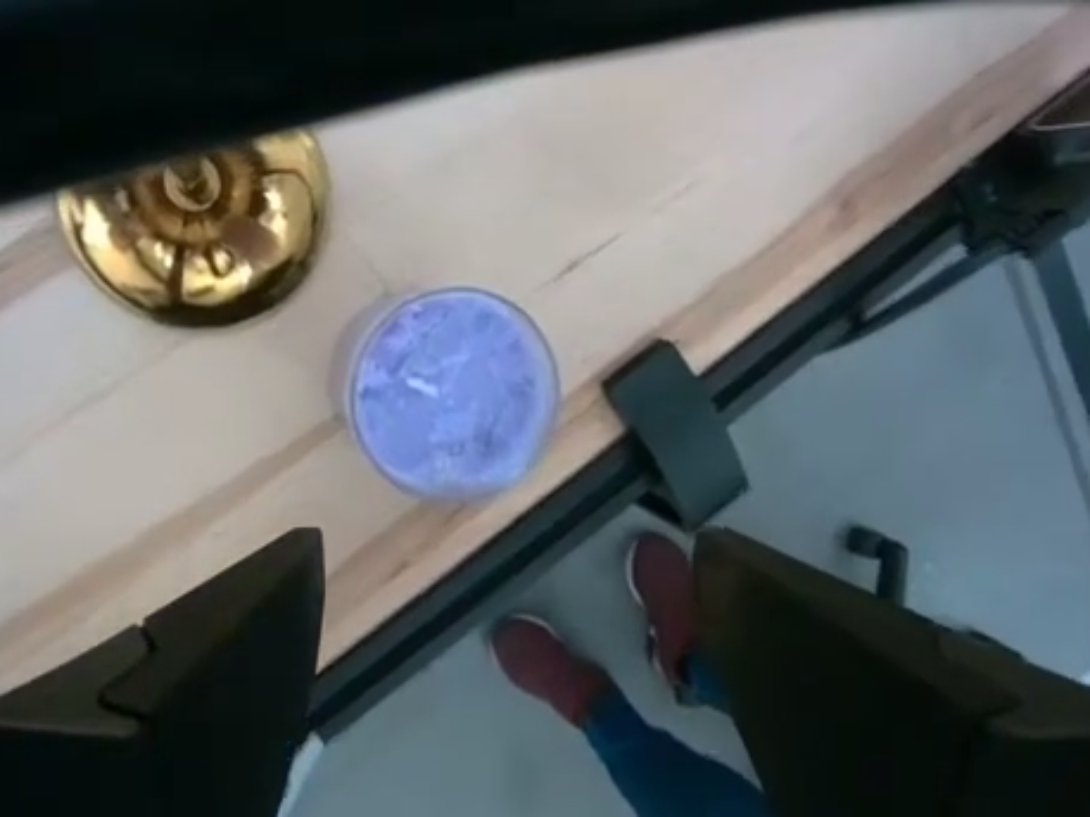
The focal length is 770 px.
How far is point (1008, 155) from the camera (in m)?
0.254
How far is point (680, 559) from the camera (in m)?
1.081
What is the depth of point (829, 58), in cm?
23.7
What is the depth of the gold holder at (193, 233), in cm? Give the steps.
Actual size ≈ 6.1 cm
Edge pixels: (92, 272), (327, 206)
Size in the image = √((327 − 92)² + (272 − 206)²) = 244 px
Depth = focal length × actual size / size in the image = 770 × 6.1 / 244 = 19.2 cm
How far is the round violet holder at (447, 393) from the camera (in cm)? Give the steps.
Actual size ≈ 5.3 cm
Edge pixels: (345, 414), (557, 374)
Size in the image = √((557 − 345)² + (414 − 374)²) = 216 px
Depth = focal length × actual size / size in the image = 770 × 5.3 / 216 = 18.9 cm
